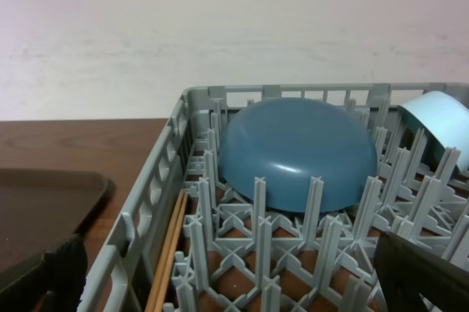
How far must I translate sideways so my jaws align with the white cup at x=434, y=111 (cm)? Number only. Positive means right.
24.5
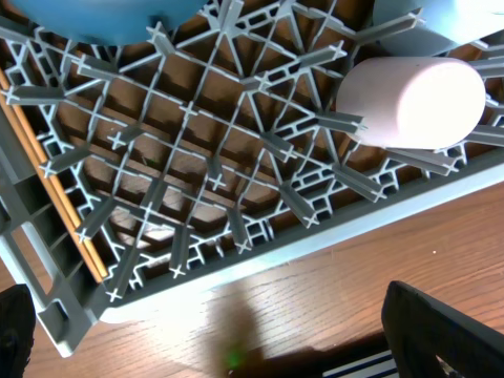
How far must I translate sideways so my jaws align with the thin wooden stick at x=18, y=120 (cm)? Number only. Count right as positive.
-16.6
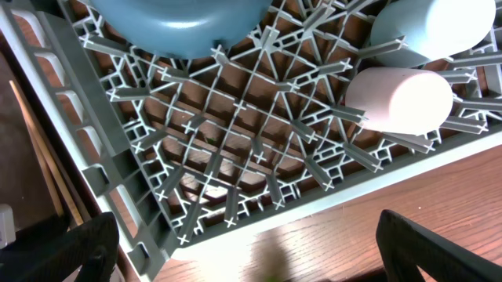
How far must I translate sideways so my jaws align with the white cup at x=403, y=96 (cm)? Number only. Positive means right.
13.6
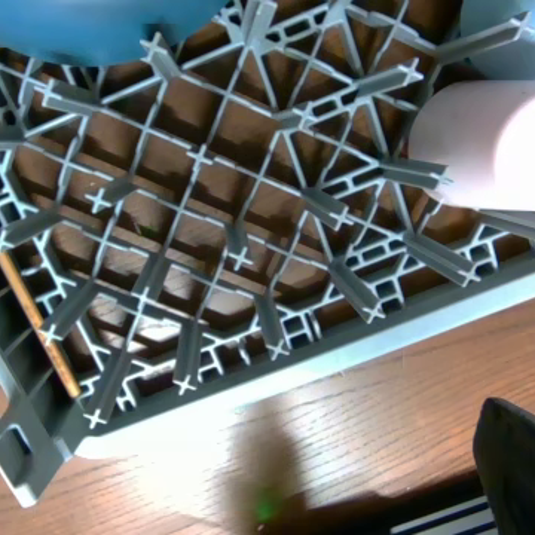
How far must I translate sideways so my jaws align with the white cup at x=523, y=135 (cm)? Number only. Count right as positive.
13.0
